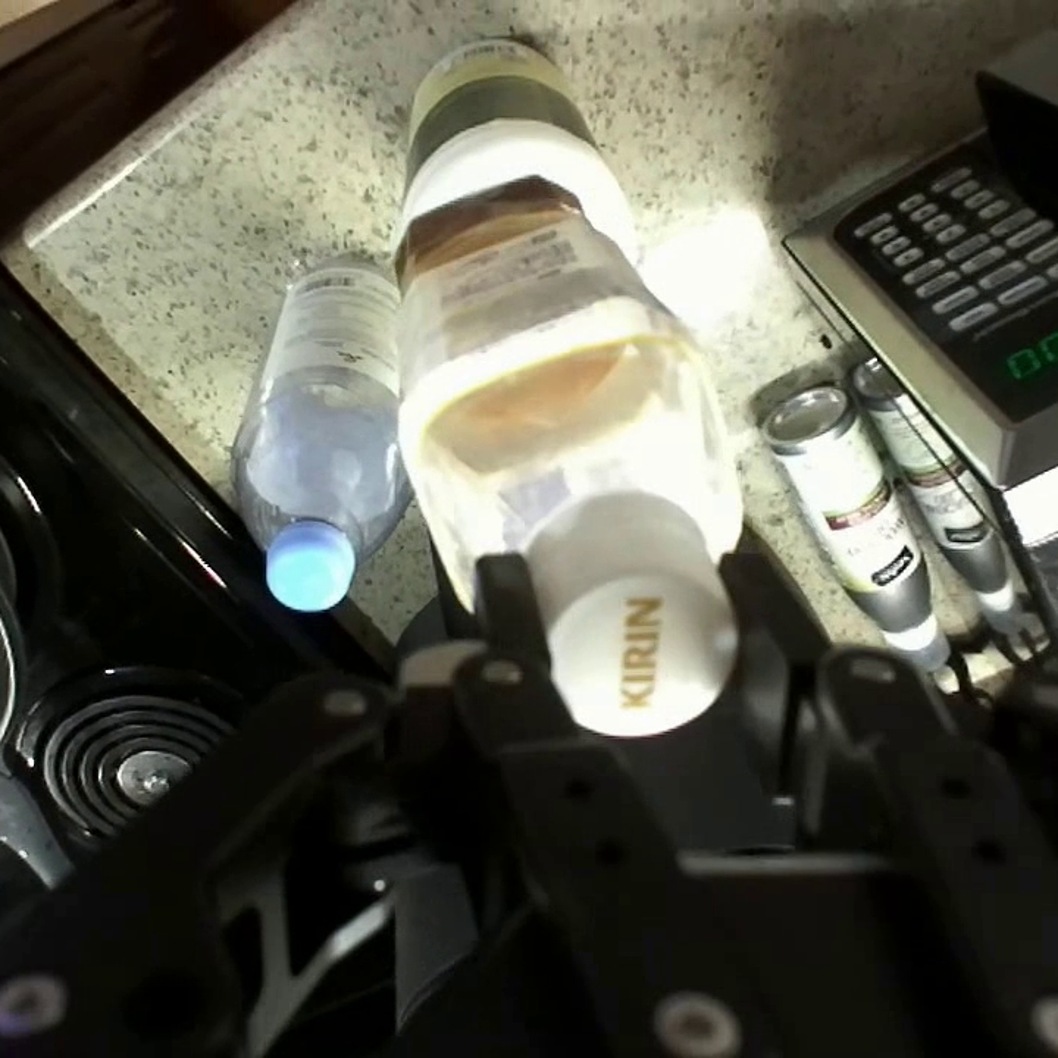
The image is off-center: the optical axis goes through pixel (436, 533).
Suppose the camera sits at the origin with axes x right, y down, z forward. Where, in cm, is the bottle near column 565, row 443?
(2.2, -1.5, 18.5)

